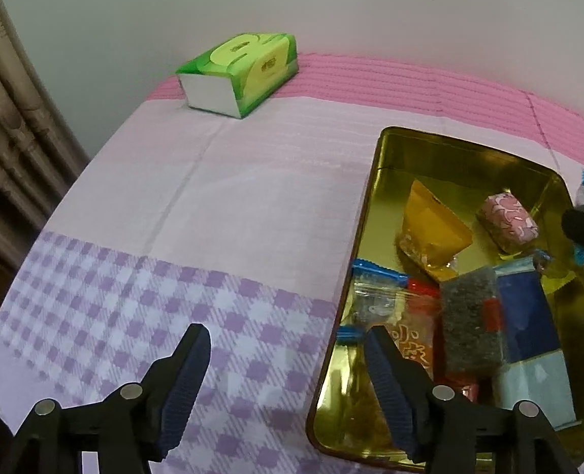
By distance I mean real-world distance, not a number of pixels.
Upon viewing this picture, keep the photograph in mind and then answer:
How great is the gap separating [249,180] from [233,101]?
4.42 inches

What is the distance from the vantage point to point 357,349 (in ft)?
0.573

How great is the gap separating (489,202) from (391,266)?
0.100m

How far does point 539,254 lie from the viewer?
0.171m

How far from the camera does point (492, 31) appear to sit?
0.298 meters

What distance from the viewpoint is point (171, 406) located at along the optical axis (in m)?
0.071

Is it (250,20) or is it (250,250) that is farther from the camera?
(250,20)

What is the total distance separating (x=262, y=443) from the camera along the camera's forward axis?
155mm

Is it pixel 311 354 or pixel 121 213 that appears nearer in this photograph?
pixel 311 354

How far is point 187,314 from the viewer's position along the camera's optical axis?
20.7cm

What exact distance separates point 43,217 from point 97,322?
76.5 centimetres

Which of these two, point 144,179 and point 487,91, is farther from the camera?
point 487,91

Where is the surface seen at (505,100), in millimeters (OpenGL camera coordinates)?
(303, 196, -336)

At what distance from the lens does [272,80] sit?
351 mm

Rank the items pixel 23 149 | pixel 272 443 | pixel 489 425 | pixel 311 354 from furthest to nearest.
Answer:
pixel 23 149, pixel 311 354, pixel 272 443, pixel 489 425

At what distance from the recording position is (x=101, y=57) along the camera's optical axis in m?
0.500

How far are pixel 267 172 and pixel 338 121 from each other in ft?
0.340

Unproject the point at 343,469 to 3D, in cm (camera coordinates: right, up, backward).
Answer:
(3.1, -13.3, -14.2)

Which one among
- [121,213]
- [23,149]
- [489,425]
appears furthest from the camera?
[23,149]

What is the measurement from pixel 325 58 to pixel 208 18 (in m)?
0.208

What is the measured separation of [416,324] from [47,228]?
373 mm

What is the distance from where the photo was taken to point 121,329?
0.204m

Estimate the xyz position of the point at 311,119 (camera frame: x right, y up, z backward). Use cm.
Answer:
(2.1, 12.8, -32.3)
